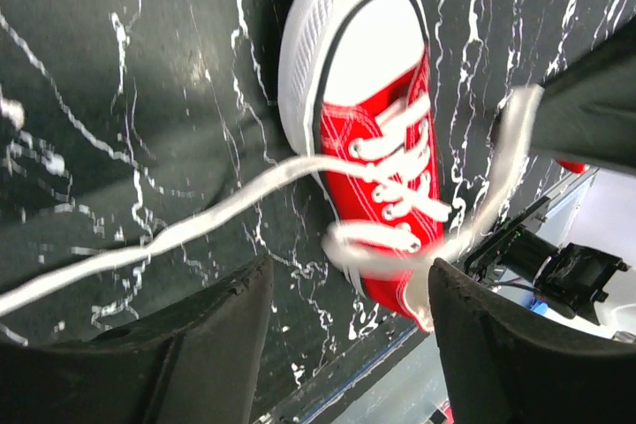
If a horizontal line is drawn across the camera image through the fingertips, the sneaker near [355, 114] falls above it.
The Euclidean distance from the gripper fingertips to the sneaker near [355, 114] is 0.070 m.
